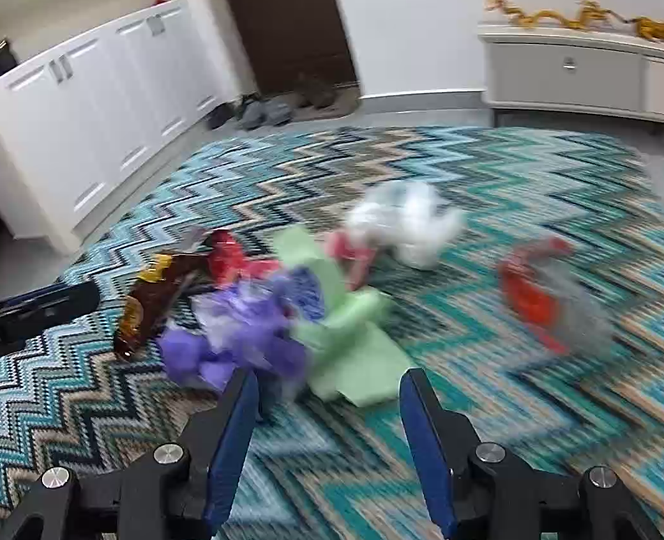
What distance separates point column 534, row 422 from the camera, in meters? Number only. 0.157
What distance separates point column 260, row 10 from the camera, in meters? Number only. 2.124
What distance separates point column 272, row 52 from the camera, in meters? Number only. 2.321
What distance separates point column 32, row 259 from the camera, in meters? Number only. 1.698
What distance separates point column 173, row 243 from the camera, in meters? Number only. 0.375
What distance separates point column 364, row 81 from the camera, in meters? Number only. 1.721
